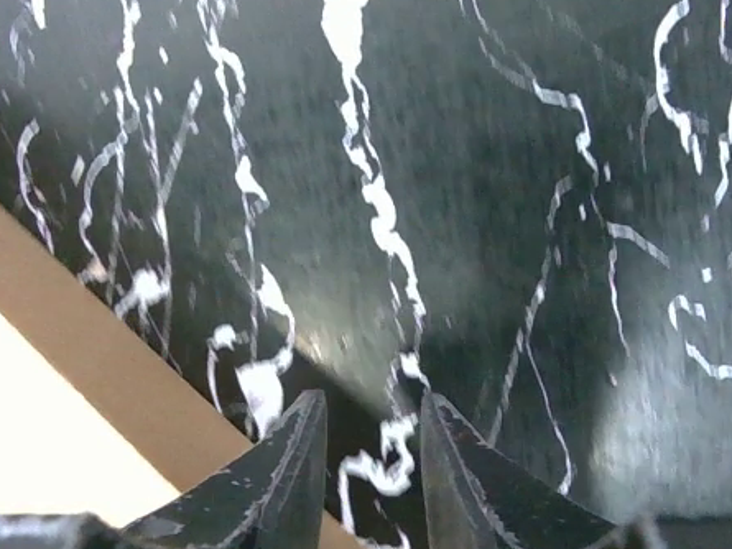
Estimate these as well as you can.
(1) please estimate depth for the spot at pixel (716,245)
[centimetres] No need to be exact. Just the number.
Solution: 16
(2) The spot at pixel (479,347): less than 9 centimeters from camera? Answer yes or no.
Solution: no
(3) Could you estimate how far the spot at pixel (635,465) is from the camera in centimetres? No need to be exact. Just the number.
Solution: 16
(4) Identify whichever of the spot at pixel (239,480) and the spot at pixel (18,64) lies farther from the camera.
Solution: spot at pixel (18,64)
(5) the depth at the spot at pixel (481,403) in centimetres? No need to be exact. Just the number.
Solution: 17
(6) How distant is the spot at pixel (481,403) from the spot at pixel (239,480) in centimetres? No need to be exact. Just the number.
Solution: 10
